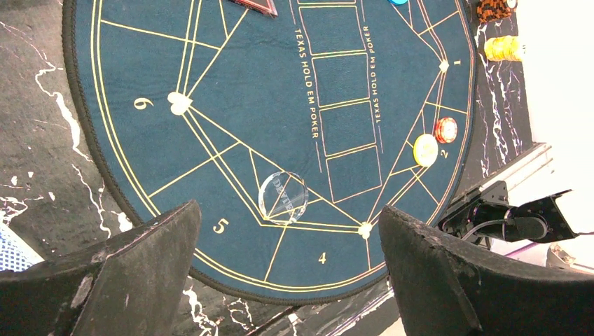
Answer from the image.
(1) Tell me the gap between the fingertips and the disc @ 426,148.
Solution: about 392 mm
